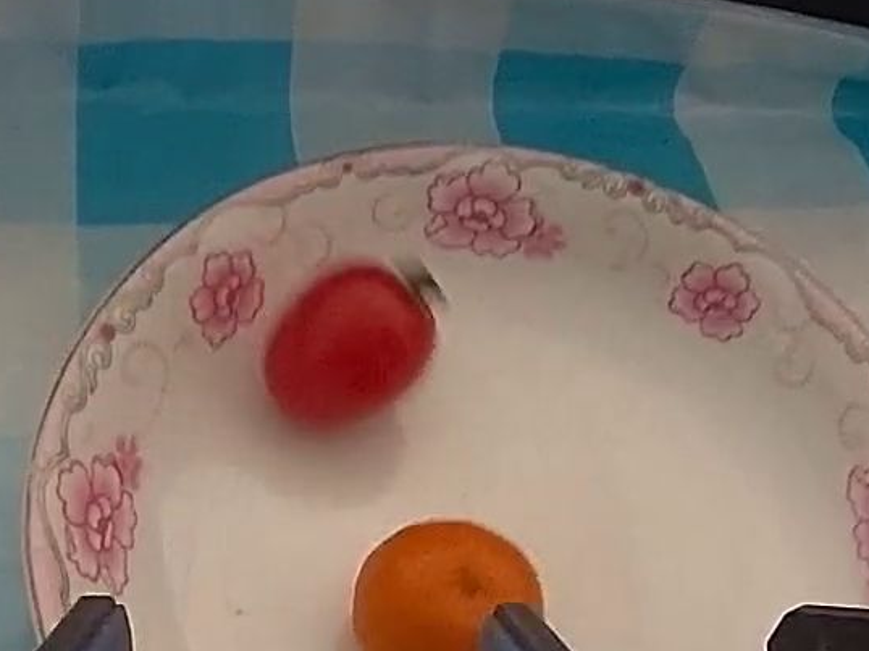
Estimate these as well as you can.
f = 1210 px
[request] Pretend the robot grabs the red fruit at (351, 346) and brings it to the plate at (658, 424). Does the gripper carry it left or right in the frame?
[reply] right
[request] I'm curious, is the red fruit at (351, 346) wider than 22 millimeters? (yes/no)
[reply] yes
